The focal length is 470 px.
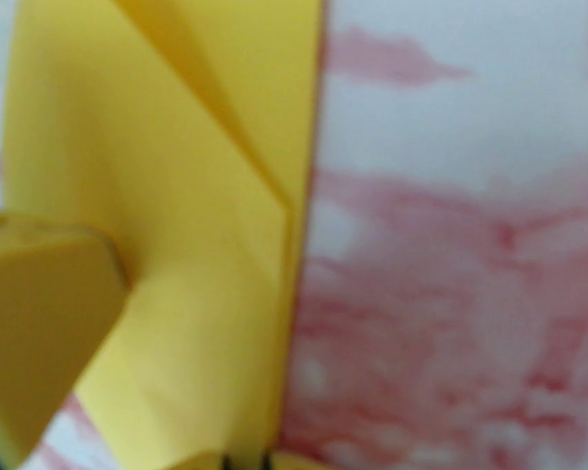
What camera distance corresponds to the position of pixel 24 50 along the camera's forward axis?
0.344 ft

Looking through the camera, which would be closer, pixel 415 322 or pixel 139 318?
pixel 415 322

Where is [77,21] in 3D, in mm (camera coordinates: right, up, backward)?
(-50, 52, -91)

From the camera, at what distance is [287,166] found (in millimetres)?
75

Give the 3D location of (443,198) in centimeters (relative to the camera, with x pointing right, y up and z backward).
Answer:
(2.2, 0.5, -6.5)

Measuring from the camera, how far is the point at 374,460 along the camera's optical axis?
3.08 inches

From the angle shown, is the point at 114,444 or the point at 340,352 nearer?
the point at 340,352

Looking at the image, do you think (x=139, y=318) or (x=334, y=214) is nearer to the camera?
(x=334, y=214)

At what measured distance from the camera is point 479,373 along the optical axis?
0.217ft

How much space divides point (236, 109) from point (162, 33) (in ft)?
0.079

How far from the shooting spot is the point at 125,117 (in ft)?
0.291

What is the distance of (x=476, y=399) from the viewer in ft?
0.220

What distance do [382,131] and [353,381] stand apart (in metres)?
0.042

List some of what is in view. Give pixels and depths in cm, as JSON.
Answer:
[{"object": "paper", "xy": [166, 157], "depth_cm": 8.5}, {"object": "table", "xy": [490, 260], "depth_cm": 6.3}]

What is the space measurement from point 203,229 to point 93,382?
0.065m

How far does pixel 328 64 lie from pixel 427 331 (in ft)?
0.146

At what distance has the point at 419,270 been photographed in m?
0.069

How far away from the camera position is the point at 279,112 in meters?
0.074
